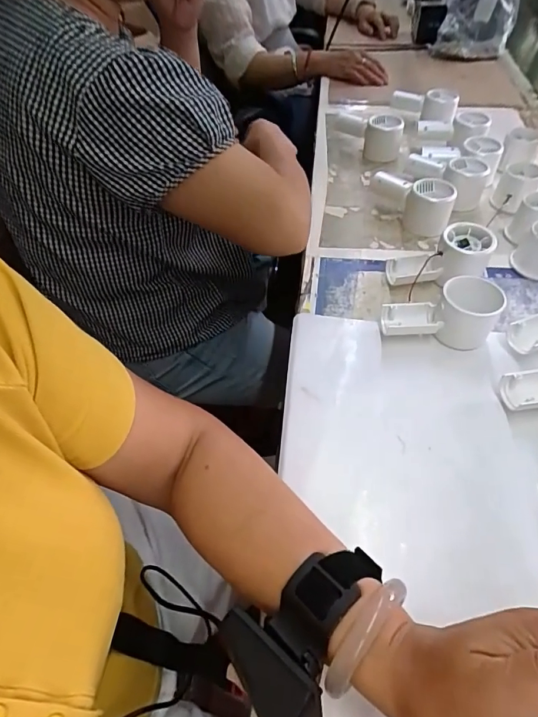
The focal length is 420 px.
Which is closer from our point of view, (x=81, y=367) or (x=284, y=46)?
(x=81, y=367)

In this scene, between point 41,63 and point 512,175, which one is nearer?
point 41,63

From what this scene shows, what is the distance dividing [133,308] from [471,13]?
3.333ft

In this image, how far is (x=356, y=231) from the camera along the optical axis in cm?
58.1

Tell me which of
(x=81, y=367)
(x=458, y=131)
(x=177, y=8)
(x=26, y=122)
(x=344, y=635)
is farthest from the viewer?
(x=458, y=131)

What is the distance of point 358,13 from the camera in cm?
112.6

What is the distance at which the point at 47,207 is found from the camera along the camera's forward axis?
484 mm

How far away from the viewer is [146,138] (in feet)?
1.331

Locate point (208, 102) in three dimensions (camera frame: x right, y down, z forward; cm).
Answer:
(-5.7, -24.2, 40.1)

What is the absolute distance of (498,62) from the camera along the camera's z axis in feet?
3.341

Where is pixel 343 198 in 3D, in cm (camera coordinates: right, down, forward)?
(11.2, -23.9, 63.6)

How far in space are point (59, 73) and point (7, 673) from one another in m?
0.460

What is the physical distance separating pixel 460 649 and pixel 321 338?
316 mm

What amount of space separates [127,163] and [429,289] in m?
0.362

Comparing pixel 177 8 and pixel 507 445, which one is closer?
pixel 507 445

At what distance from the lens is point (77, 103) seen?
400mm

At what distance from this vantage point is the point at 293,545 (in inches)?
10.85

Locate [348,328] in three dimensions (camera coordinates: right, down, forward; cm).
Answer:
(8.7, -3.3, 46.8)

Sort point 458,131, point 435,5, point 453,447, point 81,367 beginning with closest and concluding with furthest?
point 81,367
point 453,447
point 458,131
point 435,5

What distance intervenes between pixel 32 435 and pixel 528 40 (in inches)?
109.94

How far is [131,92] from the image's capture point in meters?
0.391

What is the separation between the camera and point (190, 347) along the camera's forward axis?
26.36 inches

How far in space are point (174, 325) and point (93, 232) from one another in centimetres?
18.4
